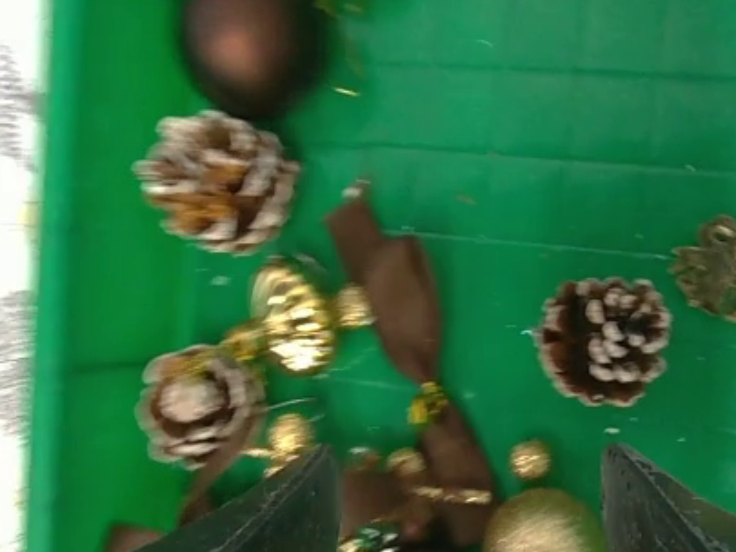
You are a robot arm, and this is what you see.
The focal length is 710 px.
Moving sideways, through which edge could the frosted pine cone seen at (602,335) leave the frame after the shorter trip: right or left?
=> right
Where would the gold ball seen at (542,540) land, top or bottom, once the image is given a quarter-turn counterclockwise?
=> top
